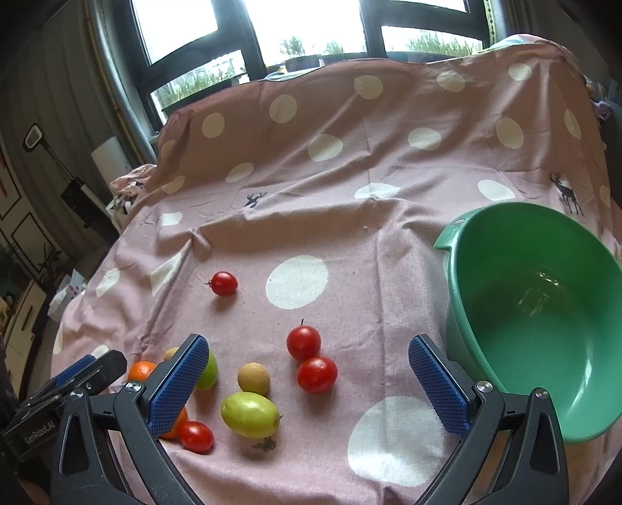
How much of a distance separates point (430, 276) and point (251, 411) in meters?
0.174

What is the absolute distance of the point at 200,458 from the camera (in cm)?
11.6

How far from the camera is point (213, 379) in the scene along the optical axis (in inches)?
7.08

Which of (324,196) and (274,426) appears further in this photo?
(324,196)

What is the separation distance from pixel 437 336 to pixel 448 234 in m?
0.074

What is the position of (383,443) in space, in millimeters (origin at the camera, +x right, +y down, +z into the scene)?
(49, 119, 123)

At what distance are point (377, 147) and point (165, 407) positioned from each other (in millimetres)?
456

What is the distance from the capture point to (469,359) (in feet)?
0.339

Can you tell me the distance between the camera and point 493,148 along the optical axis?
12.70 inches

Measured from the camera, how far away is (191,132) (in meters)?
0.508

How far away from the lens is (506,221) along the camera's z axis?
15.9cm

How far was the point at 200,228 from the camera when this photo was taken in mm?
319

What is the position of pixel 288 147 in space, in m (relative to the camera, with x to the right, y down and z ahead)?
(-0.046, -0.250, 0.459)

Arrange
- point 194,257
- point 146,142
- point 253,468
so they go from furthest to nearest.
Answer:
1. point 146,142
2. point 194,257
3. point 253,468

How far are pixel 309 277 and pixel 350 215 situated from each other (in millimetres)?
87

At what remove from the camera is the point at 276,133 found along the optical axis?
0.479 m

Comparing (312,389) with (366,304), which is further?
(366,304)

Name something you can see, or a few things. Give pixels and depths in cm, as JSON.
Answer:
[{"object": "yellow-green fruit", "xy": [250, 414], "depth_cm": 13.6}, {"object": "lone tomato", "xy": [224, 282], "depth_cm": 25.1}, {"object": "green bowl", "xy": [459, 233], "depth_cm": 14.4}]
